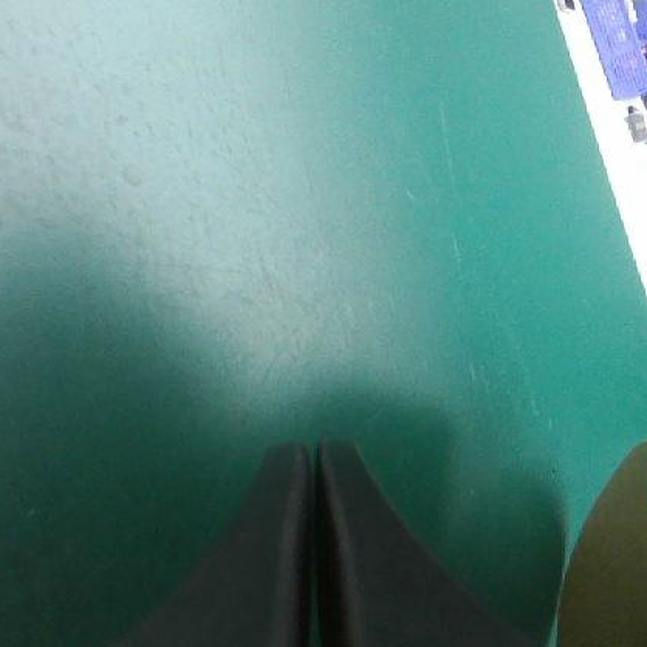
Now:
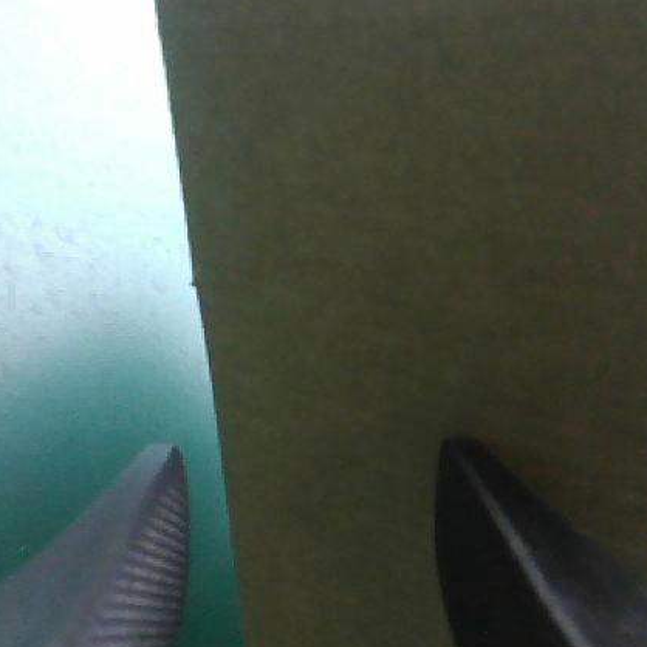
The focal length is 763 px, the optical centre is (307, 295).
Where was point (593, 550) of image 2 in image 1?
on the gripper
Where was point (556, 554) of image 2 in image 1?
on the gripper
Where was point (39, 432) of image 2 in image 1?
[26, 373]
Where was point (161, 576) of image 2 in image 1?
on the gripper
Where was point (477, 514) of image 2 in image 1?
on the gripper
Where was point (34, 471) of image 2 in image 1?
[28, 419]
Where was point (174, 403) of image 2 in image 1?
[169, 319]
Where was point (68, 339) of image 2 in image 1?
[43, 256]
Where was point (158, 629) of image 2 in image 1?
on the gripper
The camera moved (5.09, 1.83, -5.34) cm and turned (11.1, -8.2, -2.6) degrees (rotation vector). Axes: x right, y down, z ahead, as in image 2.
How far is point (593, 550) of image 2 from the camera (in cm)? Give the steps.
In image 1: it moves with the camera, so can't triangulate
Depth: about 8.5 cm
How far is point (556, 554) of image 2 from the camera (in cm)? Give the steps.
In image 1: it moves with the camera, so can't triangulate
Depth: about 8.3 cm
